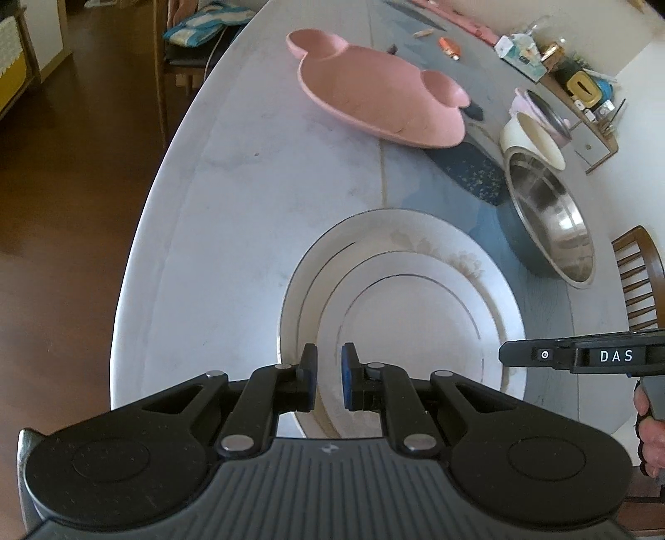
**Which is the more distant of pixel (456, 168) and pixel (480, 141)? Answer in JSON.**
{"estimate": "pixel (480, 141)"}

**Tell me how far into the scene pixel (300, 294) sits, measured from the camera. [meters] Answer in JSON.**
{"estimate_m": 0.186}

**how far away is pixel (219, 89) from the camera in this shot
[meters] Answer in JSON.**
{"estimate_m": 0.261}

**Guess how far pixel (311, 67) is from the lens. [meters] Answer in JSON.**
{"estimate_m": 0.279}

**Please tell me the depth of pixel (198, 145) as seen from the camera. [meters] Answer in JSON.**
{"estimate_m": 0.231}

